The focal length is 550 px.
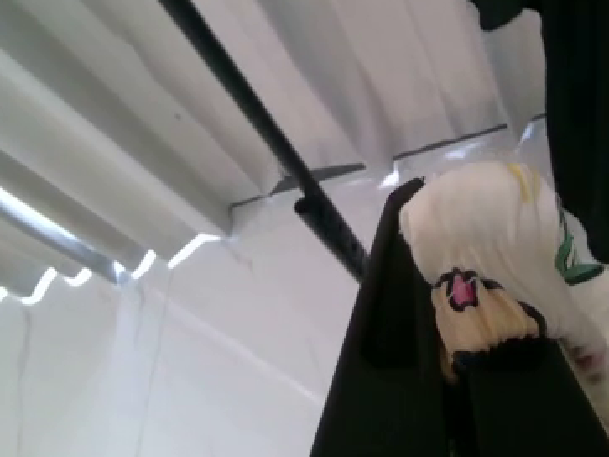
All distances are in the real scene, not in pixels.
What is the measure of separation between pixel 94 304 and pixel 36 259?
24.2 centimetres

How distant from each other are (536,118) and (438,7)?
436mm

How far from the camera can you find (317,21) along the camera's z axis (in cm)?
125.7

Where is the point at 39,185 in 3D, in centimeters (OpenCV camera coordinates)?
(-68.1, -11.4, 152.3)

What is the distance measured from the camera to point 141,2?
1.239 meters

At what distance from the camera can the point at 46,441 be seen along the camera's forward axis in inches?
64.02

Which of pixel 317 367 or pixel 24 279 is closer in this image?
pixel 317 367

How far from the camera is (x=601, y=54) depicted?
0.516 meters

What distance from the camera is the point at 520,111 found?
1383 millimetres

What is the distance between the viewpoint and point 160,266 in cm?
178.8

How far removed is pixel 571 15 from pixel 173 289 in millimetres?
1427

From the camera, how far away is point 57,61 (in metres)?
1.302

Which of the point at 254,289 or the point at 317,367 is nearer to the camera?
the point at 317,367

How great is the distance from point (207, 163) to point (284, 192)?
0.798 feet

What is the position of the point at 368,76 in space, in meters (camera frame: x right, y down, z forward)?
(0.170, -0.396, 1.396)

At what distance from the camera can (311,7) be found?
1228 millimetres

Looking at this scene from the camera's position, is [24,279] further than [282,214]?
Yes

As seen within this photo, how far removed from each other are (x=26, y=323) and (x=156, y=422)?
68.6 cm

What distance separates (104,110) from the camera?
1.400 metres

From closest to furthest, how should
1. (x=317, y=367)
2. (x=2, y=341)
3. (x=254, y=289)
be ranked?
(x=317, y=367) → (x=254, y=289) → (x=2, y=341)

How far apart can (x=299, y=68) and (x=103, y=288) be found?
100.7 centimetres

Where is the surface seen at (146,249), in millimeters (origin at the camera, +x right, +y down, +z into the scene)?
(-478, 63, 1778)

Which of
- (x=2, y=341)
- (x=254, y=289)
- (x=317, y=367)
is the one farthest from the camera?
(x=2, y=341)
